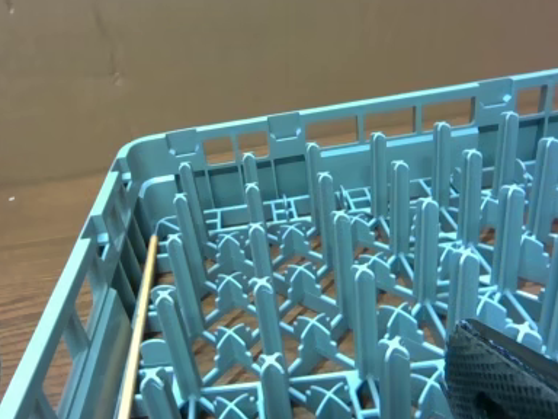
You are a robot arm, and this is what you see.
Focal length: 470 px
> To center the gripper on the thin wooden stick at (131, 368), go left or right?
Left.
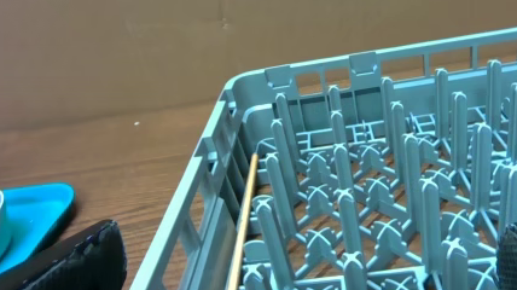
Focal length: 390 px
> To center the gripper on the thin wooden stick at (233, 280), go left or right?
Left.
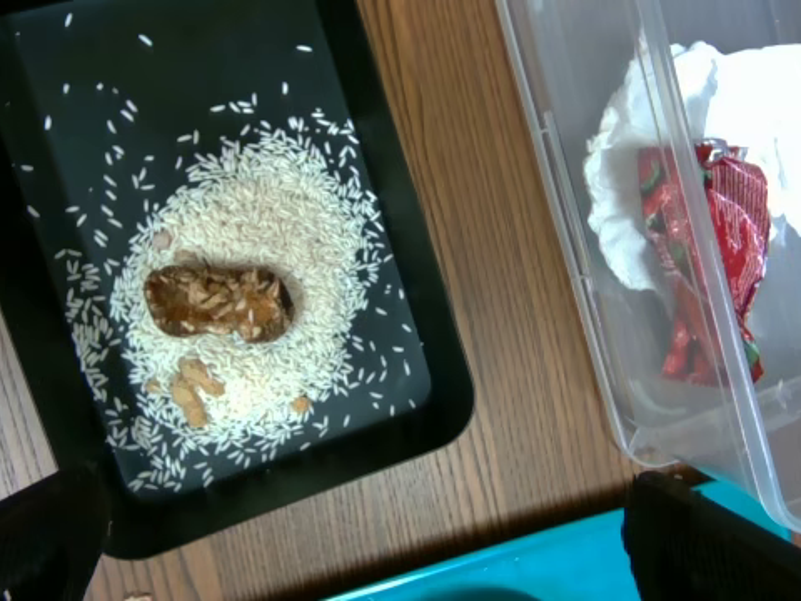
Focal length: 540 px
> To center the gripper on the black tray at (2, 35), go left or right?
Left.
